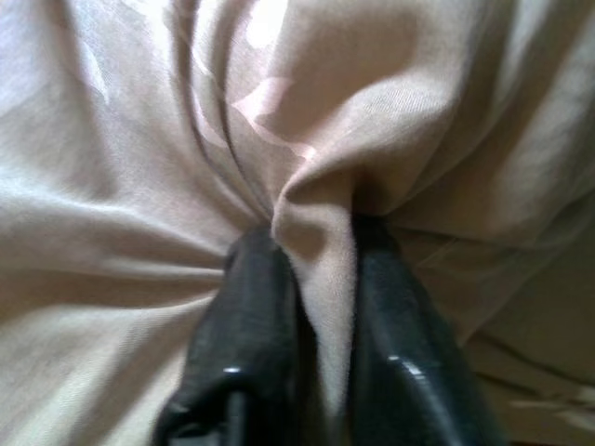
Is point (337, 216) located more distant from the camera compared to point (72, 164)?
no
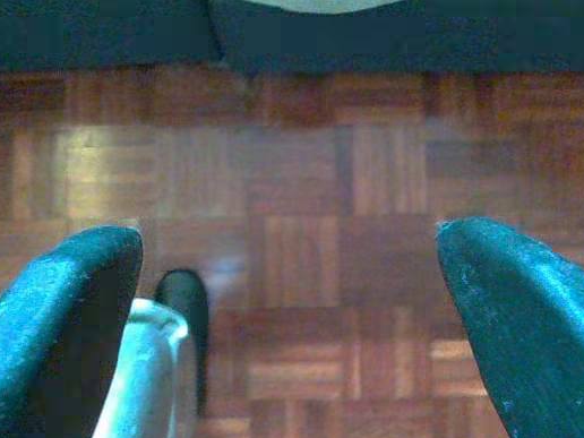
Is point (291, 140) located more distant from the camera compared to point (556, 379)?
yes
